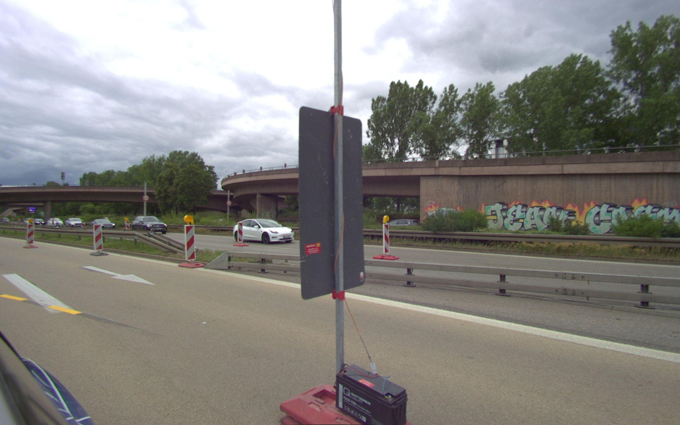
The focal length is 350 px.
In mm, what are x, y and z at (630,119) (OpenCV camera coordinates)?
(32360, -9737, 38592)

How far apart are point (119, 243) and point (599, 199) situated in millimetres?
28058

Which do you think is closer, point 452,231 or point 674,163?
point 452,231

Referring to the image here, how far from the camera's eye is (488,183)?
27261mm

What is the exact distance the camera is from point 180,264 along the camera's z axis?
1151 cm

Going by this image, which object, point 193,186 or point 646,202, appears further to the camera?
point 193,186

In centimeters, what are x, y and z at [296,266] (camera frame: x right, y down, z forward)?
(-120, 167, 1112)

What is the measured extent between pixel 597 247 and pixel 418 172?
62.7ft

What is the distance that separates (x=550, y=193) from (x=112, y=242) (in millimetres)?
27579

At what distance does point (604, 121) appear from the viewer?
1448 inches

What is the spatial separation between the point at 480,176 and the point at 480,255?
51.6ft

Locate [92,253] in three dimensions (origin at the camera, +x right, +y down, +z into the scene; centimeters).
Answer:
(-1096, 183, 1597)

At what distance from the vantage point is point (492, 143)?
45399 mm

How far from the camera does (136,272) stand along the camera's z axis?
997cm

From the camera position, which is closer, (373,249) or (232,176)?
(373,249)

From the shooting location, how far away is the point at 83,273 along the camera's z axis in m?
9.77

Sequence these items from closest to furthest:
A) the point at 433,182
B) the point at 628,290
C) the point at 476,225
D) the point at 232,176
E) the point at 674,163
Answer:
the point at 628,290 → the point at 476,225 → the point at 674,163 → the point at 433,182 → the point at 232,176

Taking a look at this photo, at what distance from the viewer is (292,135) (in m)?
2.08

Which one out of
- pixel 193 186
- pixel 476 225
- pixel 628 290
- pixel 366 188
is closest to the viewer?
pixel 628 290

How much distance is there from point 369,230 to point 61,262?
13612mm

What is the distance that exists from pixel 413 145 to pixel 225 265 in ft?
136

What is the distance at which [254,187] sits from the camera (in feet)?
185

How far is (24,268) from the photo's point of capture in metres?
11.1
